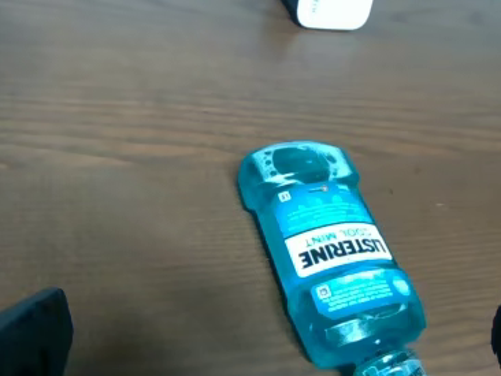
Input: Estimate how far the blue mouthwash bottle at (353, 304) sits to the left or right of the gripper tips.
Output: Just about 36 mm to the right.
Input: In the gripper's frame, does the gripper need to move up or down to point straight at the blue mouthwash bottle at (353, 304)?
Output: Move down.
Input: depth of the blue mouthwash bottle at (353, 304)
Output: Looks like 212 mm.
